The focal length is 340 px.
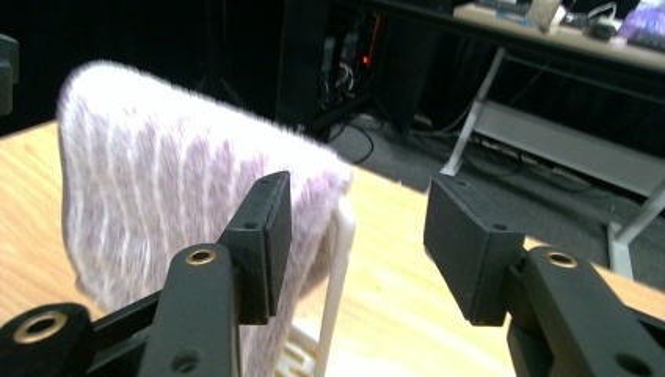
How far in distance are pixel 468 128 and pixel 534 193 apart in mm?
486

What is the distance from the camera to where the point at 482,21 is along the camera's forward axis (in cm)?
94.7

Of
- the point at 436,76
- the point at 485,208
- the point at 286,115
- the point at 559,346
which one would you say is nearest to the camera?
the point at 559,346

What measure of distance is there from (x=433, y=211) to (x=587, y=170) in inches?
64.14

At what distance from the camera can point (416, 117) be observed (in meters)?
2.02

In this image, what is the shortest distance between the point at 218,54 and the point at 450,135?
4.137 ft

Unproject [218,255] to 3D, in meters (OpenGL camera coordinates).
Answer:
(-0.023, -0.013, -0.068)

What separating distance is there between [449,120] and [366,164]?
61.7cm

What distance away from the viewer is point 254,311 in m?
0.08

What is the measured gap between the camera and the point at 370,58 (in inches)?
76.40

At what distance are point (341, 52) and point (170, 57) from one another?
32.93 inches

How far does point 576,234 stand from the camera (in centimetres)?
141.0

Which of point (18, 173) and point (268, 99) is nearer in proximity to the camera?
point (18, 173)

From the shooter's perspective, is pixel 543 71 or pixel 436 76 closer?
pixel 543 71

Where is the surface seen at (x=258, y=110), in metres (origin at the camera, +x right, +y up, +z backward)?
(-0.350, 0.366, -1.613)

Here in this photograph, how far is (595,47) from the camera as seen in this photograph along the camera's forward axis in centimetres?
84.7

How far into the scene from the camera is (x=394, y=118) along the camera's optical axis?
168.8 cm

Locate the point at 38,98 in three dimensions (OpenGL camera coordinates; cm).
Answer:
(-86.9, 26.6, -100.2)

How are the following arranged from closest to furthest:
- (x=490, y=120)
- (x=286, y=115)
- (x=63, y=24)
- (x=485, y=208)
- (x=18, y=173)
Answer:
(x=485, y=208)
(x=18, y=173)
(x=63, y=24)
(x=490, y=120)
(x=286, y=115)

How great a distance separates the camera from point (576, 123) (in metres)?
1.59

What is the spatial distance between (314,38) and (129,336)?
1502 millimetres

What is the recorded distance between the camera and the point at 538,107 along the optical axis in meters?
1.62
